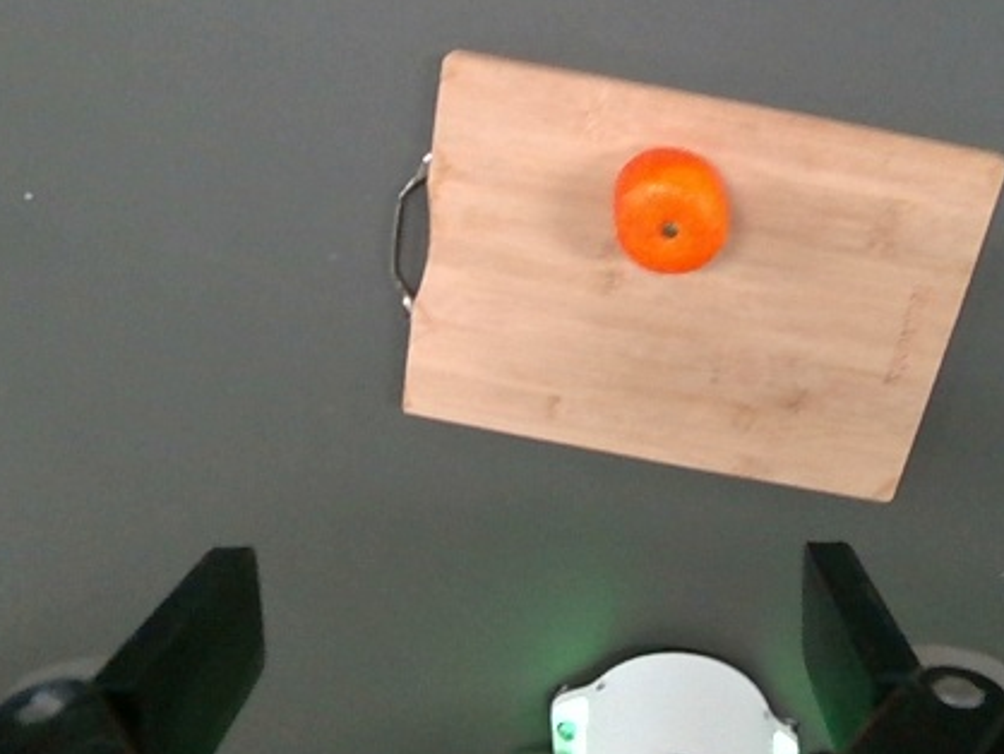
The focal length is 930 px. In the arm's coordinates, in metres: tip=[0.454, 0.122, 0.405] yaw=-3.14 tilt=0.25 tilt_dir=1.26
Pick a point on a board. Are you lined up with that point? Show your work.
Board: pixel (779, 342)
Where the gripper would land: (626, 142)
Offset right in the image ≈ 0.095 m
Offset up in the image ≈ -0.127 m
Image right, in the arm's axes = (cos(yaw), sin(yaw)) = (cos(-3.14), sin(-3.14)) = (-1.000, -0.002)
Image up, in the arm's axes = (-sin(yaw), cos(yaw)) = (0.002, -1.000)
Move = offset right · image right + offset up · image up = 0.095 · (-1.000, -0.002) + (-0.127) · (0.002, -1.000) = (-0.095, 0.127) m
Goal = tip + move = (0.454, 0.122) + (-0.095, 0.127) = (0.359, 0.249) m
Distance to move = √((-0.095)² + 0.127²) = 0.159 m
Lined up (within 0.02 m)? 0.159 ≥ 0.02, so no
